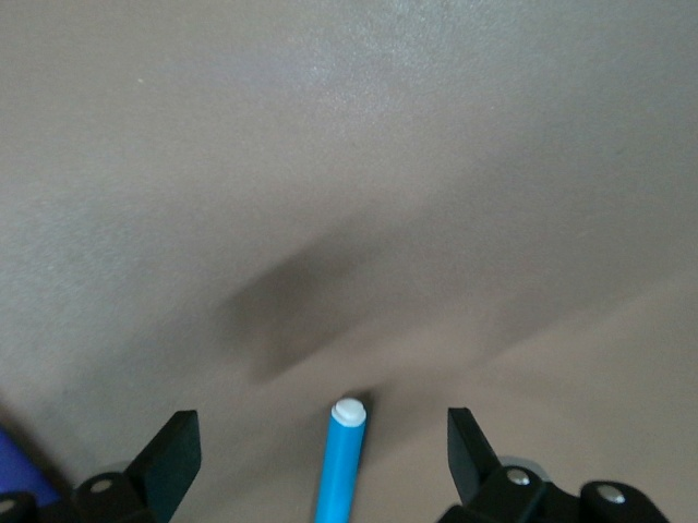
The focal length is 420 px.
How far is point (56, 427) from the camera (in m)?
0.18
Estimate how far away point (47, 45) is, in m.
0.14
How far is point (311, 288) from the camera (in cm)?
17.2
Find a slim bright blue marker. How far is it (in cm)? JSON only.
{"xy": [347, 420], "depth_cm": 17.7}
